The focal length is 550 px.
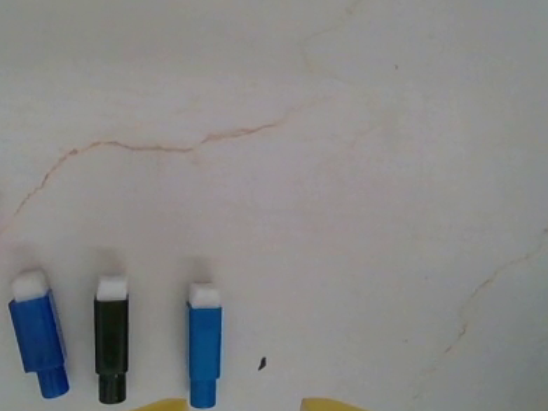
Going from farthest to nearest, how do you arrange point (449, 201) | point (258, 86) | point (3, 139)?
point (449, 201) > point (258, 86) > point (3, 139)

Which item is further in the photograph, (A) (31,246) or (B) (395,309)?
(B) (395,309)

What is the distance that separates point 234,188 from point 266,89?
36 millimetres

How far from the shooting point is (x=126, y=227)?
0.593 feet

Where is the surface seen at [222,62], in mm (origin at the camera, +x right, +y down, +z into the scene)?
(-18, -48, 186)

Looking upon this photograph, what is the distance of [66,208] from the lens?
0.576 ft

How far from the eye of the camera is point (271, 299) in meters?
0.195

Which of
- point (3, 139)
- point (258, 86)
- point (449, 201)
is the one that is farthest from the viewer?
point (449, 201)

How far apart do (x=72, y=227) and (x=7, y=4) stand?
0.073 meters

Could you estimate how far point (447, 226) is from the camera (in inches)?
8.32

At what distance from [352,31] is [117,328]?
0.129 metres

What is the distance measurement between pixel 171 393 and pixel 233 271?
0.047 metres

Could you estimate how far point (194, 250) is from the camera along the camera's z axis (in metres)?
0.187

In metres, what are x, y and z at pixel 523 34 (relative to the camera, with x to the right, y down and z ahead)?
(0.094, -0.064, 0.215)

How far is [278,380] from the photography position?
197 millimetres

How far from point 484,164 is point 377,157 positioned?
0.143 ft

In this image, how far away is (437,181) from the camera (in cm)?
20.9

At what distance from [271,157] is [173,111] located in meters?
0.037

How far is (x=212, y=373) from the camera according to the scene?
0.180 meters

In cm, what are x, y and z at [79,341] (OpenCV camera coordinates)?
(-6.5, 4.5, 17.8)

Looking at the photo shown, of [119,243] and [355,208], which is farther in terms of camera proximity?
[355,208]

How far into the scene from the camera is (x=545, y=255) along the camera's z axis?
0.732 feet

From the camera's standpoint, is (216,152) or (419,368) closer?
(216,152)
